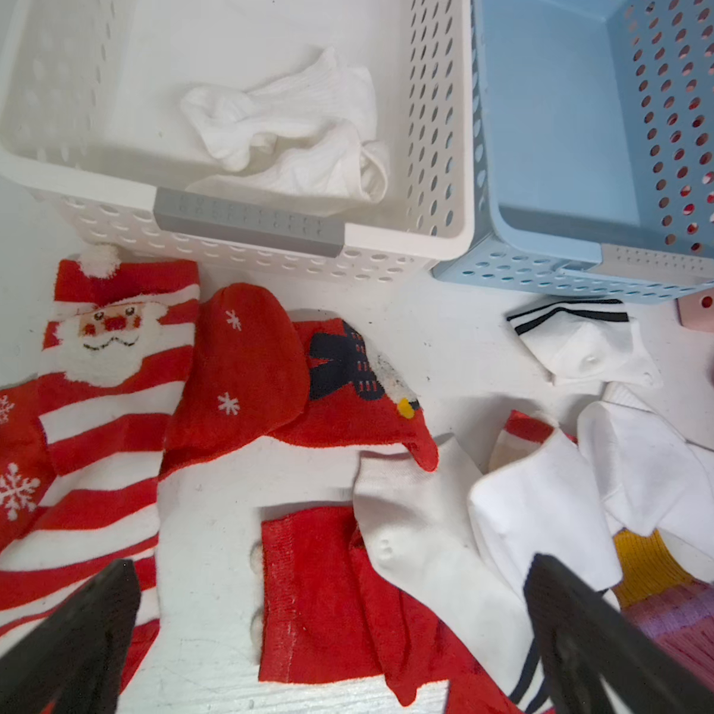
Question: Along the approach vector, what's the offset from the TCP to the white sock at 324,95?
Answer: 22.8 centimetres.

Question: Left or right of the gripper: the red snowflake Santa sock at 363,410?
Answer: Right.

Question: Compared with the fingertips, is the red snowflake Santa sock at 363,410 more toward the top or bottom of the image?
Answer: Top.

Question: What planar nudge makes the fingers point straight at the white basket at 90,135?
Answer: Left: 14.0 centimetres / up: 8.8 centimetres.

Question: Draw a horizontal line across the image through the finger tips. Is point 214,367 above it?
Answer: Yes.

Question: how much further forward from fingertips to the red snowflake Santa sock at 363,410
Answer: 11.3 centimetres.

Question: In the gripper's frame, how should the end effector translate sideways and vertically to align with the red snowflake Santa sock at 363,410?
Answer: Right: 1.5 centimetres / down: 3.3 centimetres.

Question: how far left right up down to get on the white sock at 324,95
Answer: Left: 0.6 centimetres / up: 10.9 centimetres.

